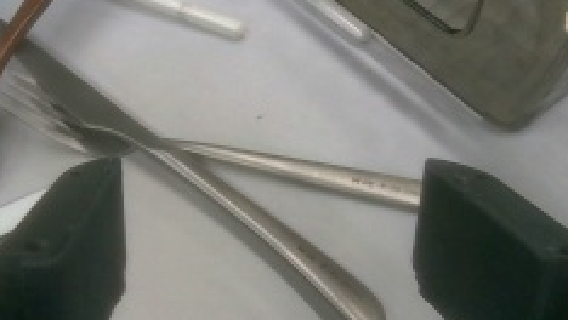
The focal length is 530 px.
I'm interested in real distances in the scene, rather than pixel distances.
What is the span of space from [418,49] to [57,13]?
0.606 feet

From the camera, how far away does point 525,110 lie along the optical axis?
0.216 m

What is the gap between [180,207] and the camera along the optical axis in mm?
214

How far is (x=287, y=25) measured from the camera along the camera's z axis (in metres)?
0.261

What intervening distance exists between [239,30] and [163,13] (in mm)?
43

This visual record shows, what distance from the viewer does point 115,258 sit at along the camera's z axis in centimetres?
8.7

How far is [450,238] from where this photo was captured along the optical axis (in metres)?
0.094

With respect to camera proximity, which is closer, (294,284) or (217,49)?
(294,284)

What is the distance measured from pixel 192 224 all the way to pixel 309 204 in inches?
1.86

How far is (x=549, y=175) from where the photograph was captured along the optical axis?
0.717 feet

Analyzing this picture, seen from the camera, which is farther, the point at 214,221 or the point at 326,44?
the point at 326,44

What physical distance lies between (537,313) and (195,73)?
199 mm

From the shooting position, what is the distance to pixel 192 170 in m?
0.212

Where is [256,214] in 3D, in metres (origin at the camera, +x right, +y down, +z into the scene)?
(-0.011, 0.021, 0.205)

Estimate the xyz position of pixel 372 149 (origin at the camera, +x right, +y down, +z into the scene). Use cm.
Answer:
(3.6, -0.5, 22.6)

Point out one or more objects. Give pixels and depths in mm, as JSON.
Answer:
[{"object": "crossed fork", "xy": [280, 166], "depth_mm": 218}]

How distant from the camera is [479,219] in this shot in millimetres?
86

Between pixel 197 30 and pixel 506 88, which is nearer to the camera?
pixel 506 88
